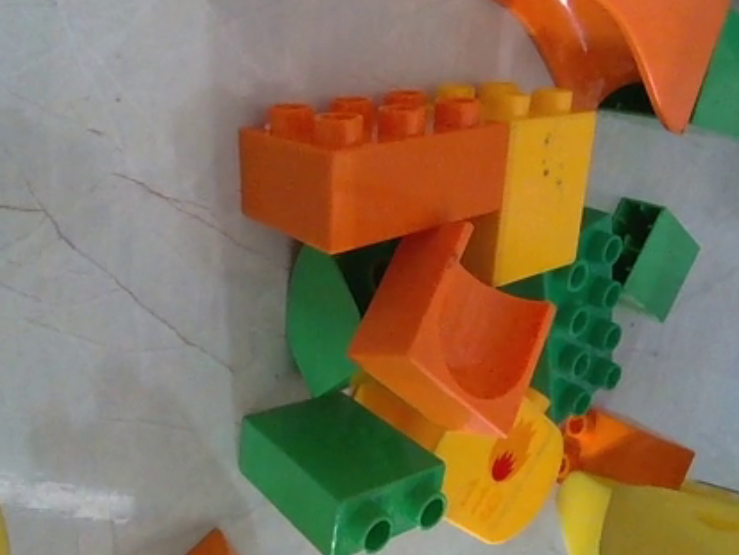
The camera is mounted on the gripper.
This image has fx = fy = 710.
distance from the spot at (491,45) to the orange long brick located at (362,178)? Roughly 79mm.
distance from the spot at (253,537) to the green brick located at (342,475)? Roughly 48mm.
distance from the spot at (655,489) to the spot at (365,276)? Roughly 80mm.
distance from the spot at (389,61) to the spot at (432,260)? Roughly 54mm.
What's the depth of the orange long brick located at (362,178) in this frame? Roughly 129mm.
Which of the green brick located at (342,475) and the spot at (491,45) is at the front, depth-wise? The green brick located at (342,475).
